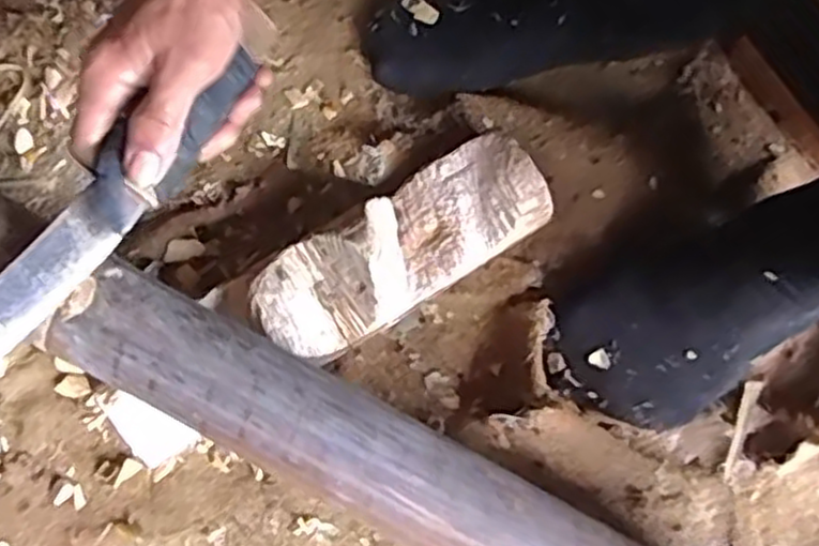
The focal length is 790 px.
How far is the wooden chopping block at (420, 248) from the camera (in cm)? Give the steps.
Edges: (260, 332), (538, 168)
Physical span ≈ 20.7 cm
Span in the image = sqrt((538 - 260)^2 + (332 - 168)^2) = 323 px
Distance = focal length * physical span / span in the image = 790 * 20.7 / 323 = 50.6 cm
